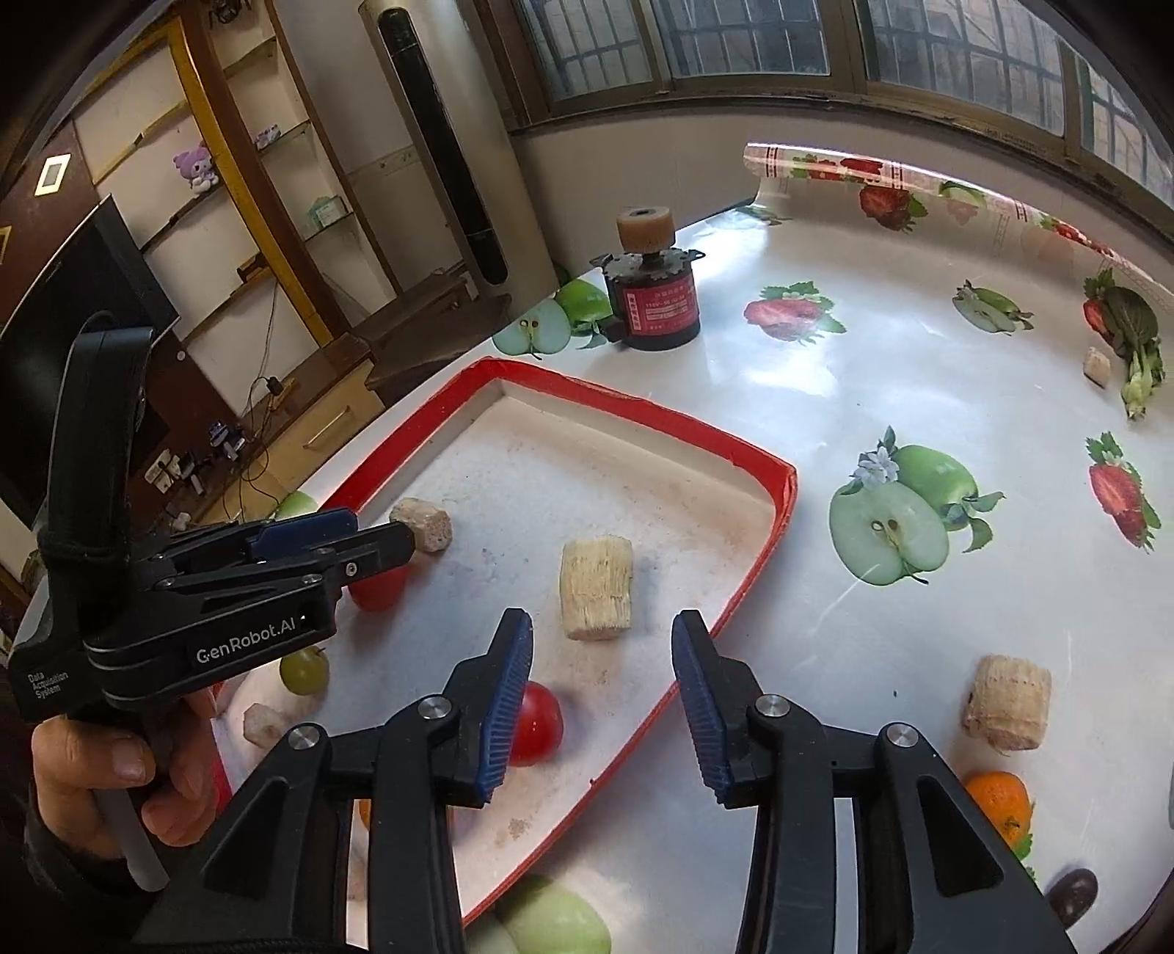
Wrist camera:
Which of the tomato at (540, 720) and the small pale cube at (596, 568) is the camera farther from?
The small pale cube is more distant.
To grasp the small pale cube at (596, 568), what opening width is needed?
The small pale cube at (596, 568): about 2.6 centimetres.
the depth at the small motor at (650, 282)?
It's 24.6 centimetres away.
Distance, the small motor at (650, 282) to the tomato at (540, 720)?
My estimate is 23.7 centimetres.
